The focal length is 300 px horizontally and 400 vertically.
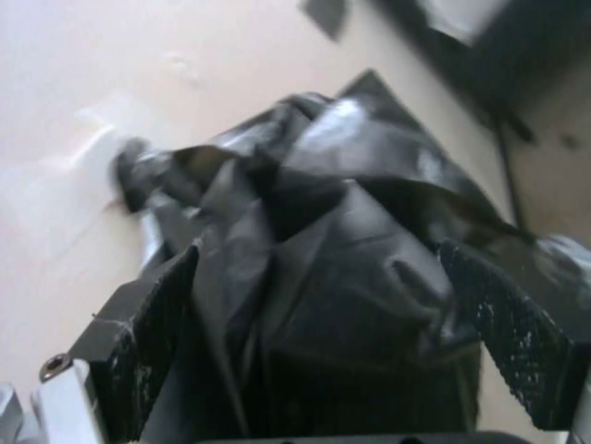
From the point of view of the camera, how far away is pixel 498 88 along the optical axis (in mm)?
649

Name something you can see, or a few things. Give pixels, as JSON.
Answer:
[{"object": "crumpled film", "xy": [332, 259]}]

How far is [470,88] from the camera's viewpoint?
2.192 ft

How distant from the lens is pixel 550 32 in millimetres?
572

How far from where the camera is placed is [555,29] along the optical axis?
1.858 feet
